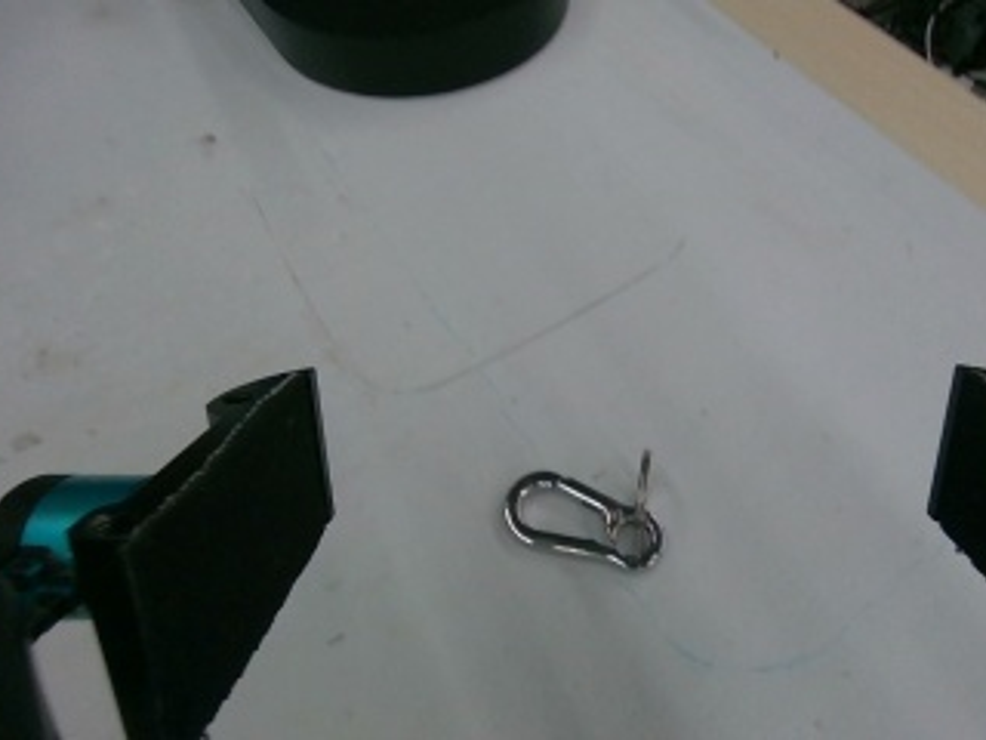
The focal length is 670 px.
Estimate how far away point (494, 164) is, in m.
0.28
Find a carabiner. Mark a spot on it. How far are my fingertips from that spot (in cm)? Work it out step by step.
Where the fingertips would meet: pixel (610, 420), depth ≈ 11.2 cm
Carabiner: pixel (633, 547), depth ≈ 19.4 cm
Ahead = object depth - fingertip depth = 19.4 - 11.2 = 8.2 cm
Right of the fingertips ≈ 1.3 cm
Down from the fingertips ≈ 4.3 cm
Straight-line distance = sqrt(ahead^2 + right^2 + down^2) = sqrt(8.2^2 + 1.3^2 + 4.3^2) = 9.3 cm
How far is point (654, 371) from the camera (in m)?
0.23
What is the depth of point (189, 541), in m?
0.06
